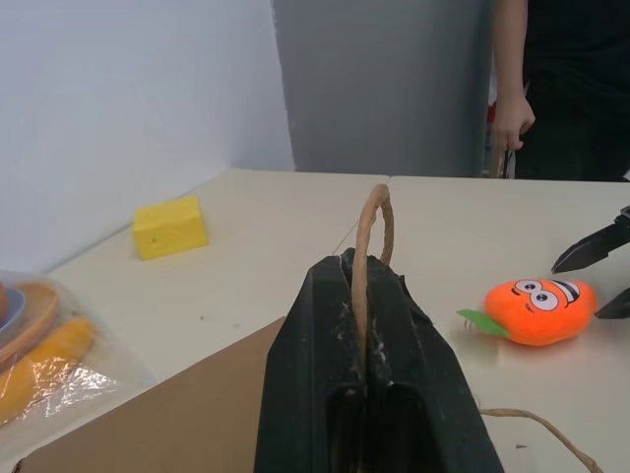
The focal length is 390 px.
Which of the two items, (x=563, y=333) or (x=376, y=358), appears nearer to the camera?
(x=376, y=358)

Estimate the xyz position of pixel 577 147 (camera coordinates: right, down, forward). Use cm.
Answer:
(60.8, -21.1, 88.7)

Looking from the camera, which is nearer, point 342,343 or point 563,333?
point 342,343

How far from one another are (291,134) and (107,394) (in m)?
0.860

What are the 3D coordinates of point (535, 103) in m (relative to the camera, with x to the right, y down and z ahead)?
(0.509, -0.310, 0.883)

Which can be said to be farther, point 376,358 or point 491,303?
point 491,303

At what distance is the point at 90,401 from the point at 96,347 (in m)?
0.071

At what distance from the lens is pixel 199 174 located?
31.90 inches

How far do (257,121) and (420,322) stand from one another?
0.933 metres

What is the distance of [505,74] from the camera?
2.779 feet

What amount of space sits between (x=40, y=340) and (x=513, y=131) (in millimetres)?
912

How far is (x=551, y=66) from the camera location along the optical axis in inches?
33.46

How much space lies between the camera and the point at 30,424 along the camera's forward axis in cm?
32.4

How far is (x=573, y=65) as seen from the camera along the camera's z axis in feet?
2.767

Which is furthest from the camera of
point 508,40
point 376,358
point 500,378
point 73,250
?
point 508,40

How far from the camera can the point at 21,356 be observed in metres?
0.344

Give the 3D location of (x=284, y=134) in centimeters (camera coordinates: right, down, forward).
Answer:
(-8.1, -28.0, 104.6)

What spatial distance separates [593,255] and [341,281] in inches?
14.66

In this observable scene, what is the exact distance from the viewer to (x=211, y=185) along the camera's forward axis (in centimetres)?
81.1

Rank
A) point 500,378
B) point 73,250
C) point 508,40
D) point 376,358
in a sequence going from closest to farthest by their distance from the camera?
point 376,358 → point 500,378 → point 73,250 → point 508,40

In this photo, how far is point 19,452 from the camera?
0.307m

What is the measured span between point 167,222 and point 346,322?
53.1 cm

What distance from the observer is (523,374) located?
30.6cm
